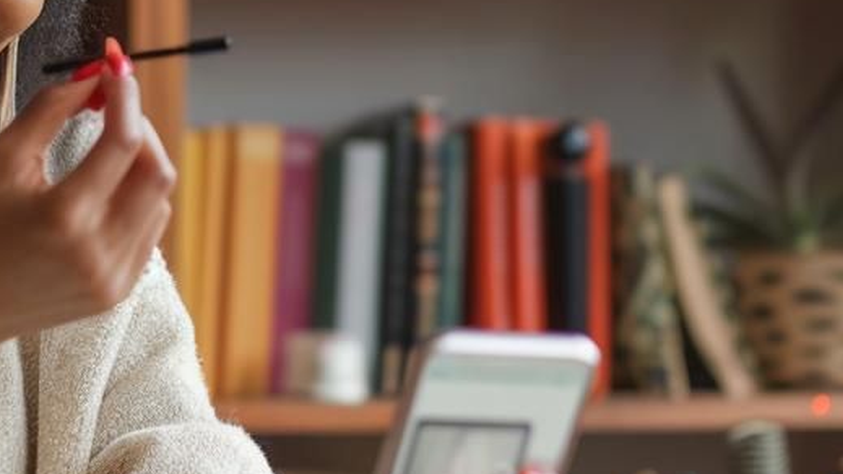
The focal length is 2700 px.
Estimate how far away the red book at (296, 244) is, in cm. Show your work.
Opposite edges: (294, 129), (281, 392)
Actual span ≈ 27.3 cm
Span in pixels = √((294 − 281)² + (392 − 129)²) = 263 px
Depth = focal length × actual span ÷ span in pixels = 2700 × 27.3 ÷ 263 = 280.3 cm
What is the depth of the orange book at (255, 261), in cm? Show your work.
Opposite edges: (257, 124), (245, 399)
Actual span ≈ 28.1 cm
Span in pixels = √((257 − 245)² + (399 − 124)²) = 275 px
Depth = focal length × actual span ÷ span in pixels = 2700 × 28.1 ÷ 275 = 275.9 cm
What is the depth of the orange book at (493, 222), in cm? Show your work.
Opposite edges: (490, 115), (489, 330)
Actual span ≈ 22.3 cm
Span in pixels = √((490 − 489)² + (330 − 115)²) = 215 px
Depth = focal length × actual span ÷ span in pixels = 2700 × 22.3 ÷ 215 = 280.0 cm
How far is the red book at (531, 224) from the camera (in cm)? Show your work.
Opposite edges: (528, 116), (528, 332)
Actual span ≈ 22.4 cm
Span in pixels = 332 − 116 = 216 px
Depth = focal length × actual span ÷ span in pixels = 2700 × 22.4 ÷ 216 = 280.0 cm
